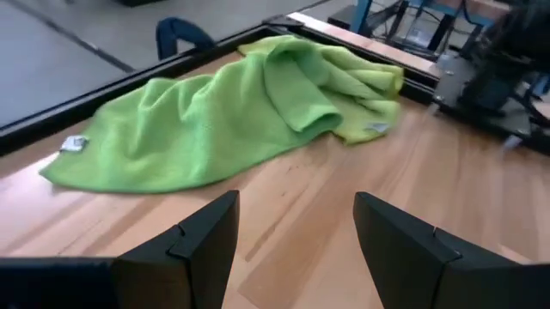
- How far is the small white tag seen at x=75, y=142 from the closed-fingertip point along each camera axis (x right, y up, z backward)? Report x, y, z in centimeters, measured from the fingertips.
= [-18.4, 3.2, -12.8]
